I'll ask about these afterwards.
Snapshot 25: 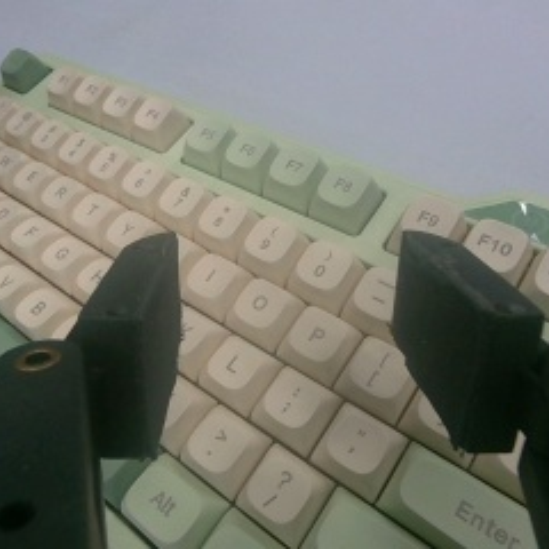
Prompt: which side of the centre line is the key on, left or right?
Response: right

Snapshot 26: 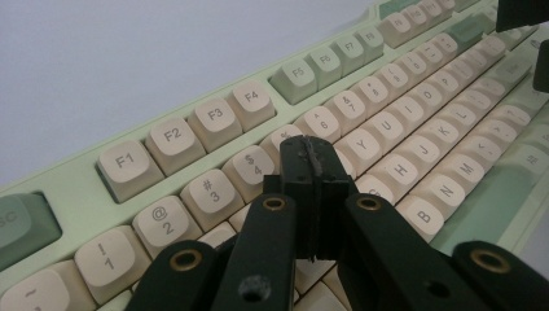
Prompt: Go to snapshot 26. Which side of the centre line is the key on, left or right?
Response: left

